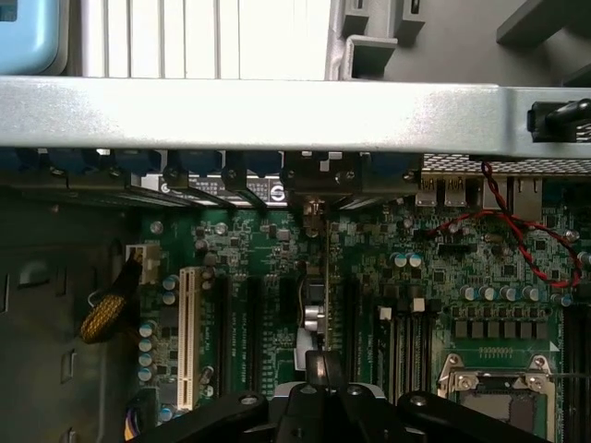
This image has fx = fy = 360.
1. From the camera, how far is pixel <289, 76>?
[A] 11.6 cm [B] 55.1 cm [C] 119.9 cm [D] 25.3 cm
[D] 25.3 cm
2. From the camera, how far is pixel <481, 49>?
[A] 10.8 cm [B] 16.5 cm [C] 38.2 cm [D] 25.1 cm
[D] 25.1 cm
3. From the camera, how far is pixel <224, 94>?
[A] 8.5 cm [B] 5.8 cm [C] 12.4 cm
[A] 8.5 cm
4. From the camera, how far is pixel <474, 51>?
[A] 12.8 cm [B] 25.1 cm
[B] 25.1 cm
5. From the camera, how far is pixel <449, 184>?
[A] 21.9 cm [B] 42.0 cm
[A] 21.9 cm
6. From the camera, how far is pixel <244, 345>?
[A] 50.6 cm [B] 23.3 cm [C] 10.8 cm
[B] 23.3 cm
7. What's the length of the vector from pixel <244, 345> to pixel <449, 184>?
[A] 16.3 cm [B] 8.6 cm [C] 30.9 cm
[A] 16.3 cm
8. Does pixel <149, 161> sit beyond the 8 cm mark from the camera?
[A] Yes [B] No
[A] Yes
